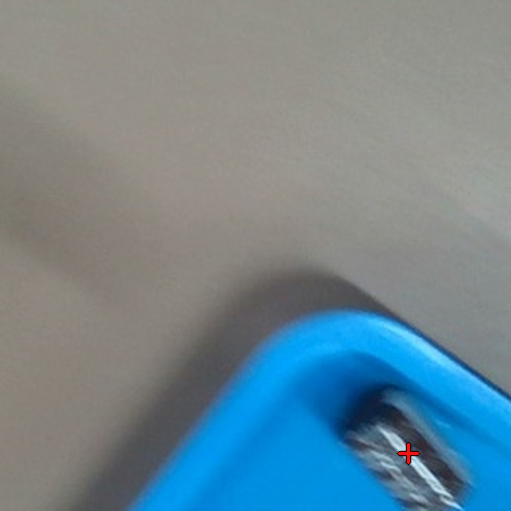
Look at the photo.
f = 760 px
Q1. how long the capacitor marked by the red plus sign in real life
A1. 1.9 in

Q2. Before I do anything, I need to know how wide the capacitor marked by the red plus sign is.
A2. 1.0 in

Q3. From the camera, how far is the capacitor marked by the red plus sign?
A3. 10.6 in

